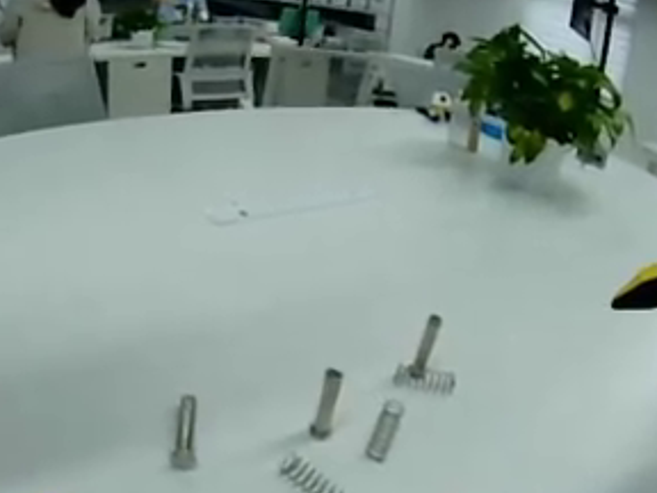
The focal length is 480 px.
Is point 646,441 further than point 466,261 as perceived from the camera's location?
No

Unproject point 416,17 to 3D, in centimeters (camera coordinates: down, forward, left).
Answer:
(-370.9, 711.8, -148.9)

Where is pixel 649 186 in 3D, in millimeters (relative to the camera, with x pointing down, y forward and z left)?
(-243, 1455, -1159)

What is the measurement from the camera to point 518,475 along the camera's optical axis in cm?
31.5

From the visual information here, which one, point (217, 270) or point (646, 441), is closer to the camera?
point (646, 441)

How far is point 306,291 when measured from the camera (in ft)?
1.627

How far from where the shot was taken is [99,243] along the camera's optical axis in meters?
0.519

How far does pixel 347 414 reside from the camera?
350 millimetres

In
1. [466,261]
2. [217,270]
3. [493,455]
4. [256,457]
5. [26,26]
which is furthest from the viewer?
[26,26]

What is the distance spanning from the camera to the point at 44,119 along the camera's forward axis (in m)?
1.074

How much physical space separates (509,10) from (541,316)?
681.8cm

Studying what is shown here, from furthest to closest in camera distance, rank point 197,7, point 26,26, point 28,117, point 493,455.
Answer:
point 197,7
point 26,26
point 28,117
point 493,455

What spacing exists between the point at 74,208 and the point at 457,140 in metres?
0.920

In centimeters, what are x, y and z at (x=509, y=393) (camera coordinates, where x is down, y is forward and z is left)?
(12.7, 39.7, -16.5)

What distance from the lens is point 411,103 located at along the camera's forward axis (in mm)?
1684

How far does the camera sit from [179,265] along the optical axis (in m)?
0.501

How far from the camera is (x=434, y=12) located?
6.876 meters

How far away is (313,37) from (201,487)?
15.291 feet

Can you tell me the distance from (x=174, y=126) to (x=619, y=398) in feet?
3.206

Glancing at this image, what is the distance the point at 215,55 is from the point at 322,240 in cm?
275.8

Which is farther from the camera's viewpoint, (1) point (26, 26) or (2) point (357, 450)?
(1) point (26, 26)

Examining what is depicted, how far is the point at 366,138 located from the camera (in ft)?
3.729

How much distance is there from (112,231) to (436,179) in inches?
24.37
